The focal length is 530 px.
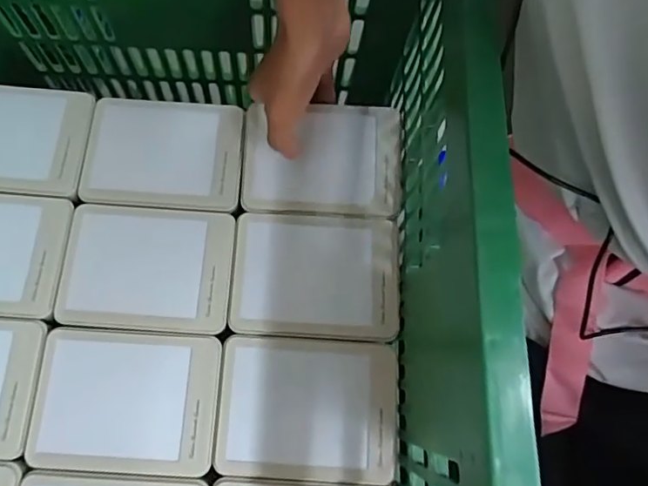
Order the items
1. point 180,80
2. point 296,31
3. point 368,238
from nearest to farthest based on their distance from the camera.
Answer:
point 296,31 → point 368,238 → point 180,80

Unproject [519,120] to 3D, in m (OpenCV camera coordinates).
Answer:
(0.135, -0.085, 0.374)

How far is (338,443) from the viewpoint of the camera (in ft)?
1.347

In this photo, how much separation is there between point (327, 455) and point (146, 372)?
0.154 metres

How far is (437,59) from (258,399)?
287 millimetres

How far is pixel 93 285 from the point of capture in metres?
0.427

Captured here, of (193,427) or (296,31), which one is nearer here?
(296,31)

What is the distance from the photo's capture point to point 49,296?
42.1 cm

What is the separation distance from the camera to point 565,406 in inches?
20.05

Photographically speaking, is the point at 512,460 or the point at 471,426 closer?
the point at 512,460

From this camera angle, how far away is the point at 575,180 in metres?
0.383

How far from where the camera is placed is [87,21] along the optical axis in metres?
0.503

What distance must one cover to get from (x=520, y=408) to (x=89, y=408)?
0.313 meters

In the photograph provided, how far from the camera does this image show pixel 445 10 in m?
0.373

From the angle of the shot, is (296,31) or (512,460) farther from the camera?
(296,31)

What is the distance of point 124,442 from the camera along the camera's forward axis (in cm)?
39.9

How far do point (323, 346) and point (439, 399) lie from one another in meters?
0.096

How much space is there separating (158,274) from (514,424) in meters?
0.293

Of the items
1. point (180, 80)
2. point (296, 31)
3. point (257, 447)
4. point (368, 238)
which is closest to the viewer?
point (296, 31)

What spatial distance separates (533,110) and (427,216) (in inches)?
4.00

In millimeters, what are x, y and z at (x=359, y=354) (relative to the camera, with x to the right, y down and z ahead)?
(27, 88, 426)

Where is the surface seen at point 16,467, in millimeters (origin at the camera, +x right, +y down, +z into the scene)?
(-228, 166, 386)

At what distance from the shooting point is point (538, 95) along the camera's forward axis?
363 mm
